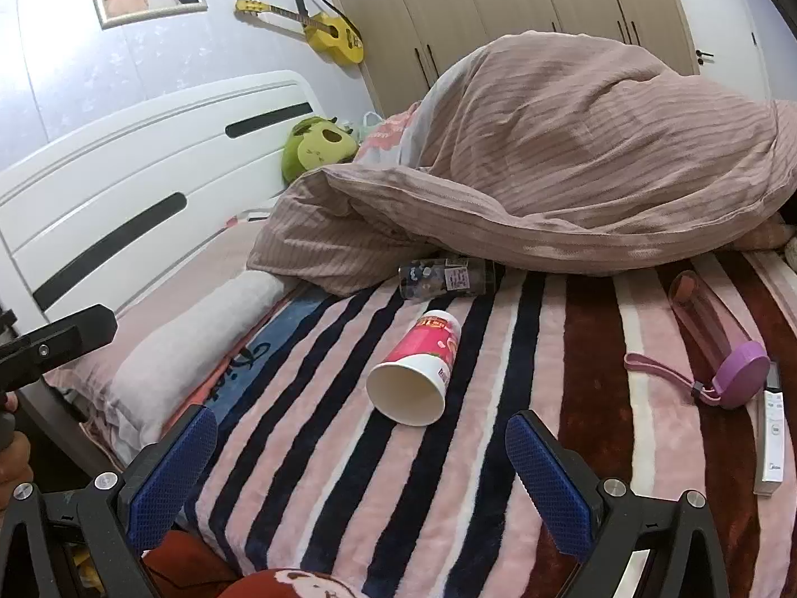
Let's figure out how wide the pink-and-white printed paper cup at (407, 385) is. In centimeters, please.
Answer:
6.6 centimeters
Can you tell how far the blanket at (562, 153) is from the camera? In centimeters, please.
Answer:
38.2 centimeters
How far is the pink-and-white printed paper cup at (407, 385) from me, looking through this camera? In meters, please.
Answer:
0.343 meters
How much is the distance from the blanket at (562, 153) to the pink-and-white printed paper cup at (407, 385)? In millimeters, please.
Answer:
378 millimeters
